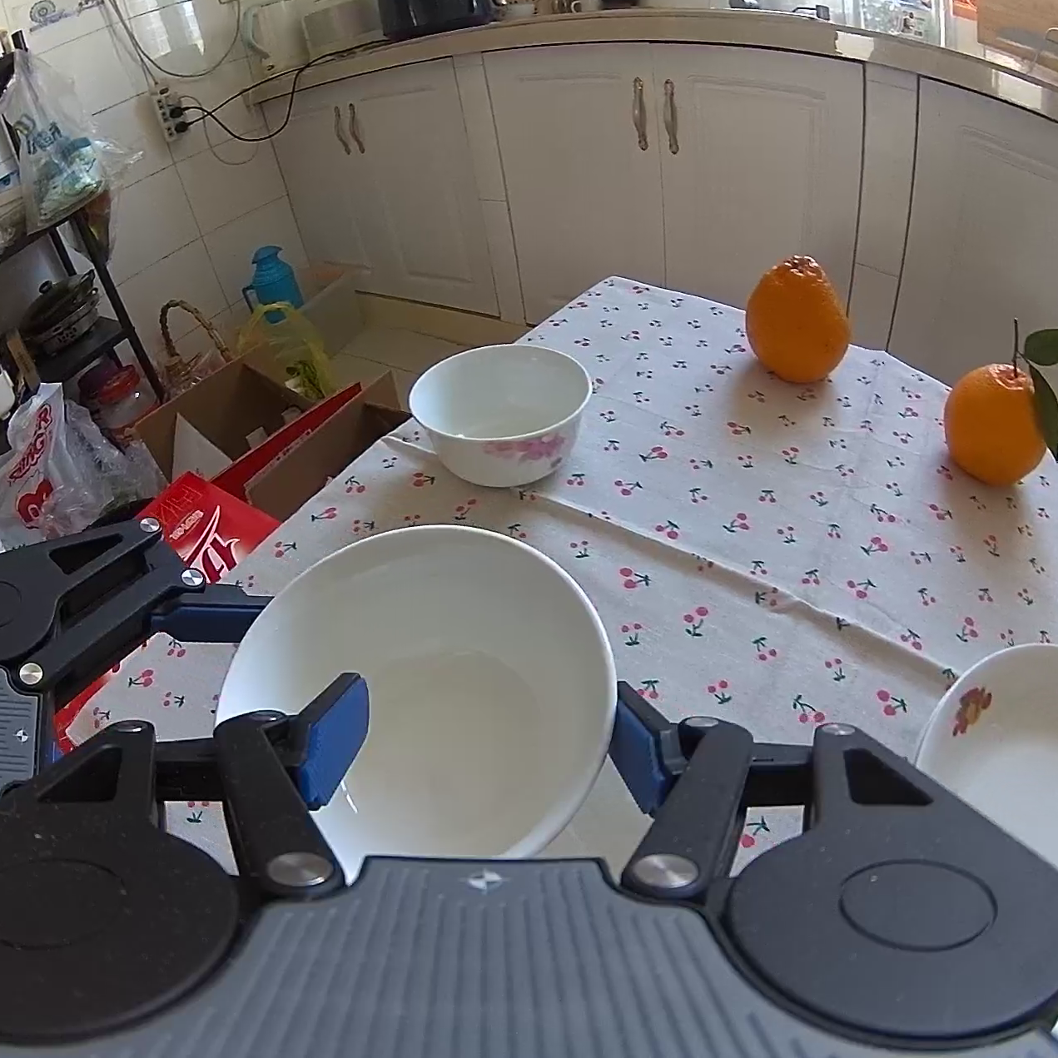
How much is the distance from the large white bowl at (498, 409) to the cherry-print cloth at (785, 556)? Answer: Between the large white bowl at (498, 409) and the cherry-print cloth at (785, 556), the distance is 21.0 cm.
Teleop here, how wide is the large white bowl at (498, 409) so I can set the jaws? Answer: The large white bowl at (498, 409) is approximately 10.0 cm in width.
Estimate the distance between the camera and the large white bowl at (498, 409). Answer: From the look of it, the large white bowl at (498, 409) is 41.4 cm from the camera.
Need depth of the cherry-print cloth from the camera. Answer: The cherry-print cloth has a depth from the camera of 31.6 cm.
